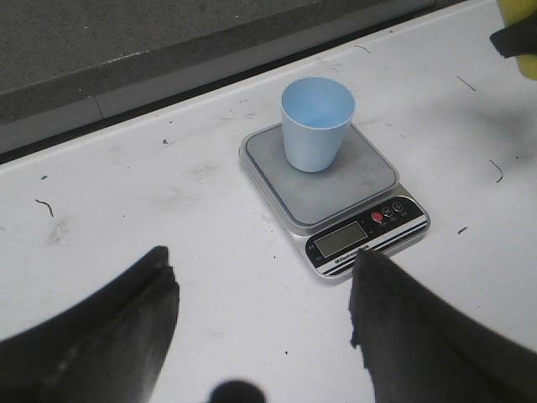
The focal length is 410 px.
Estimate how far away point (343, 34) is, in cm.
67.0
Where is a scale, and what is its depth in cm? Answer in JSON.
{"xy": [340, 210], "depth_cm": 43.3}
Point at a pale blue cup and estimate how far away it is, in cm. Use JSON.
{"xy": [317, 104], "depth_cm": 44.0}
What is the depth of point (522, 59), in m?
0.439
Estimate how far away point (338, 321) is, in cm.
39.8
